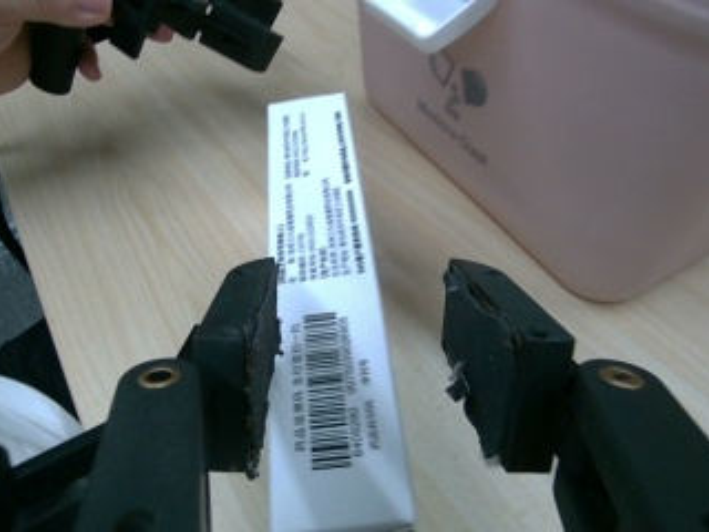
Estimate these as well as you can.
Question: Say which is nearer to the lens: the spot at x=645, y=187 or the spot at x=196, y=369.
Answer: the spot at x=196, y=369

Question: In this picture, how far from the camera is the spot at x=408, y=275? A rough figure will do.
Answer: approx. 235 millimetres

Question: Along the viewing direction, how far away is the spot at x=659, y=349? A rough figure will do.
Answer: approx. 205 millimetres

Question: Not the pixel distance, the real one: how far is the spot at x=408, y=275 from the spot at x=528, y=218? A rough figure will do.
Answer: approx. 60 millimetres

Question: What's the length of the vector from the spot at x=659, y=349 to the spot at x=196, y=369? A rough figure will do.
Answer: approx. 202 millimetres

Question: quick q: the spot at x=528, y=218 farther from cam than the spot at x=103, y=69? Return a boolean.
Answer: false

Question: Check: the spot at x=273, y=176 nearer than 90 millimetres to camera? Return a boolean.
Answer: false

